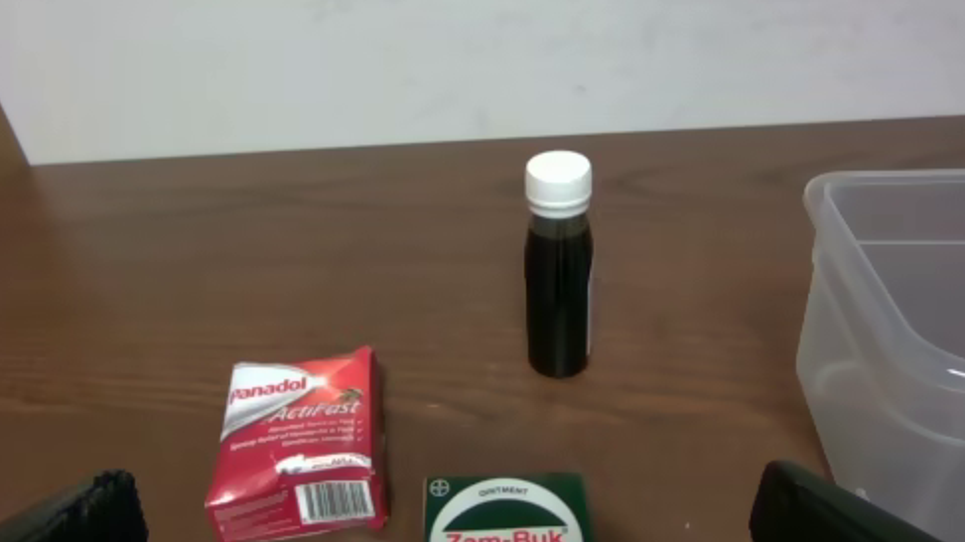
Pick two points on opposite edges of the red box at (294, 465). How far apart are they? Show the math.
Real size ≈ 8.1 cm
Endpoints: (282, 363), (303, 535)
Apparent size = √((303 - 282)² + (535 - 363)²) = 173 px
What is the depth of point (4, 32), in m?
0.62
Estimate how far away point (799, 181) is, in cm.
48.2
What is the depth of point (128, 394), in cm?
36.6
